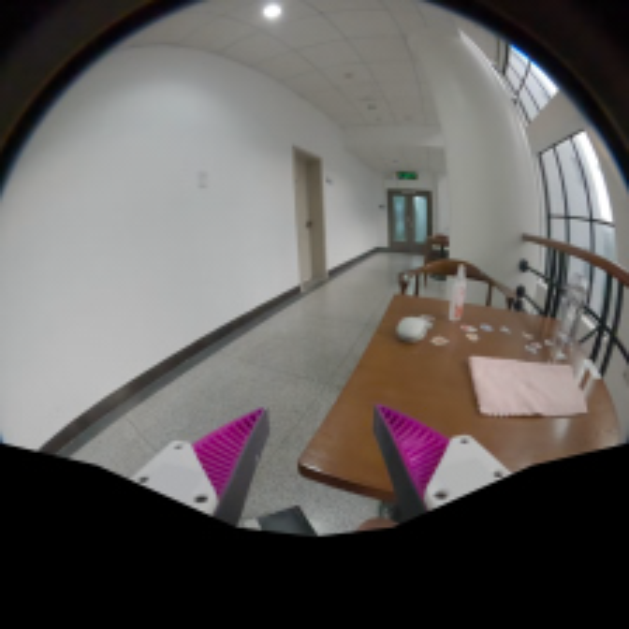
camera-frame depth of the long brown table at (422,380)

38 cm.

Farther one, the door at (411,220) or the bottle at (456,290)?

The door.

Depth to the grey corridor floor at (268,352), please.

192 cm.

